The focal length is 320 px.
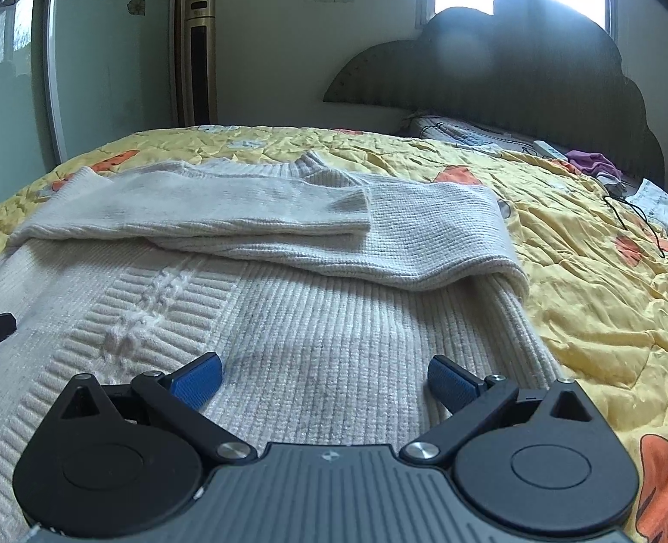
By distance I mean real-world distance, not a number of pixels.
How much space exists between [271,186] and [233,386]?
0.650 ft

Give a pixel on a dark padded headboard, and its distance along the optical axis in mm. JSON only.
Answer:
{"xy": [505, 71], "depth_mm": 1079}

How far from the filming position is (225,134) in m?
0.594

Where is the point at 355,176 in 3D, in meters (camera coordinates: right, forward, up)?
(0.022, 0.330, 0.100)

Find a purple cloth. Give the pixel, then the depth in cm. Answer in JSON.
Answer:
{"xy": [591, 161], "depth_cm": 80.3}

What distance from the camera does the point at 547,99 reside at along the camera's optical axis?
1105 mm

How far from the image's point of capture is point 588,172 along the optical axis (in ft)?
2.579

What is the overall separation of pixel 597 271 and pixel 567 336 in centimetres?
12.5

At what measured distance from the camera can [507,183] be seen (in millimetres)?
440

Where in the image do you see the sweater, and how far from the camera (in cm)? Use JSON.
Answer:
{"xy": [315, 321], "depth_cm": 16.8}

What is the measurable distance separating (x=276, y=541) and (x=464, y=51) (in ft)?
5.078

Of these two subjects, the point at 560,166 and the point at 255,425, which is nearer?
the point at 255,425

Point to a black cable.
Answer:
[641,212]

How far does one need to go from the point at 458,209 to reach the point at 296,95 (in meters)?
1.289

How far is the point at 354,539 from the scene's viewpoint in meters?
0.035

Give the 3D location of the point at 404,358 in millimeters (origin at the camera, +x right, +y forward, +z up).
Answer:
(34, 150, -42)

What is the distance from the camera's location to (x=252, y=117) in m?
1.328

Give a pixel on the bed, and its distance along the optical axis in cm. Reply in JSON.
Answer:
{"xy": [591, 269], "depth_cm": 24.0}

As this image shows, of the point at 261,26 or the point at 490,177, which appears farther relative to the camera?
the point at 261,26

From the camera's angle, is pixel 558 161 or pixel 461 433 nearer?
pixel 461 433

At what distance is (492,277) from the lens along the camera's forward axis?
17.4 centimetres

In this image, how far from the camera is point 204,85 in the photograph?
1089 millimetres
